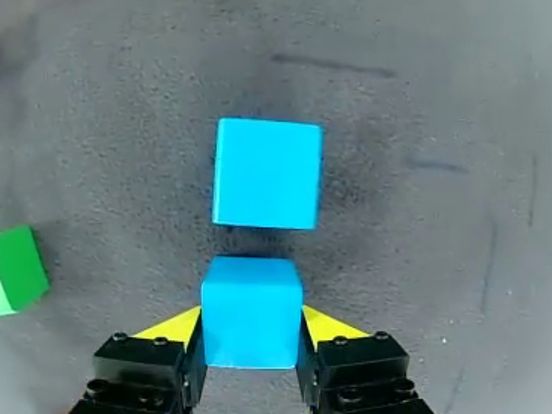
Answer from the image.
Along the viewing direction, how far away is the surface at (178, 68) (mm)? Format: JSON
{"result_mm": 110}
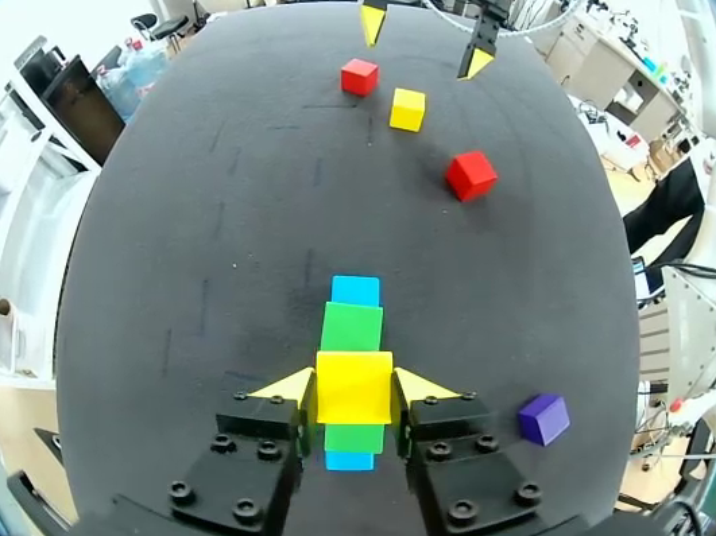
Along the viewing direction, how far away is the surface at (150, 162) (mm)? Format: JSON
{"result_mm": 244}
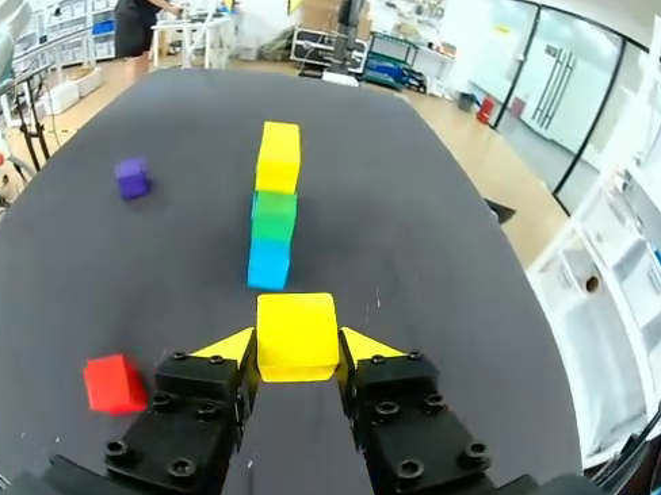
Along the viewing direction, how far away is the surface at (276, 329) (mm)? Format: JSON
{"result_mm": 106}
